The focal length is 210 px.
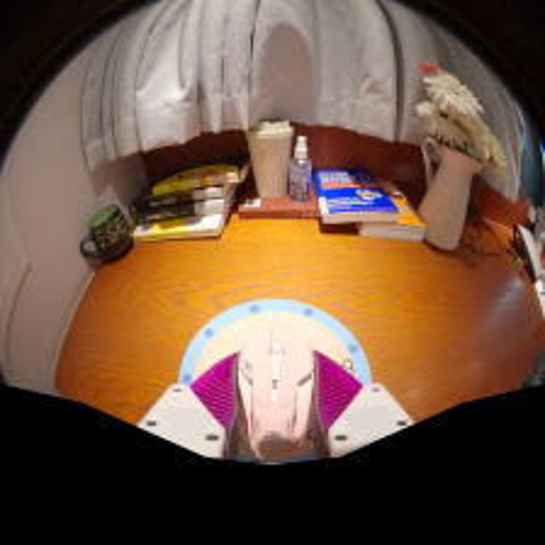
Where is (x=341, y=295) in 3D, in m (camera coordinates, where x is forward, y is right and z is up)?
(0.285, 0.096, -0.033)

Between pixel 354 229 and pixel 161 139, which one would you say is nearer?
pixel 161 139

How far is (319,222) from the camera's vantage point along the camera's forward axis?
16.02 inches

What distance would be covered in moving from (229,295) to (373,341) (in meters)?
0.20

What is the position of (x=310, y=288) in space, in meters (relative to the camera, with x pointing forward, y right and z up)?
(0.298, 0.053, -0.023)

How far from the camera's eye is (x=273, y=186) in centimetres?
41.1

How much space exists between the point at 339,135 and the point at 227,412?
546 millimetres

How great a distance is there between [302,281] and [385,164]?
0.41 meters

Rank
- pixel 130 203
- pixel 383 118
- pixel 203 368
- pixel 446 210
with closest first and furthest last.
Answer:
pixel 203 368
pixel 383 118
pixel 446 210
pixel 130 203

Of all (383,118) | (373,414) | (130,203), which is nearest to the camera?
(373,414)

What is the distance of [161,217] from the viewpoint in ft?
1.29

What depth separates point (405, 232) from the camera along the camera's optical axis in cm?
35.2

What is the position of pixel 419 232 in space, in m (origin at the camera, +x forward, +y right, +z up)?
(0.346, 0.294, 0.079)

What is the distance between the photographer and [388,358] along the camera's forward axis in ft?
0.71

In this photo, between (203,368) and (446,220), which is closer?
(203,368)

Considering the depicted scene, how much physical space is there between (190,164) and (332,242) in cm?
40.7

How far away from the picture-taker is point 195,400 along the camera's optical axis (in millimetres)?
85

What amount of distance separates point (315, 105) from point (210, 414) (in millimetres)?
485

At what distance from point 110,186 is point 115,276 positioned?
0.23 metres

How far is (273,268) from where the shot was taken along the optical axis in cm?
32.7

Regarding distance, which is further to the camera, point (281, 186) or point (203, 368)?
point (281, 186)

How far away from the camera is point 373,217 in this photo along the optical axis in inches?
13.28

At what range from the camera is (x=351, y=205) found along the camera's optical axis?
0.35m
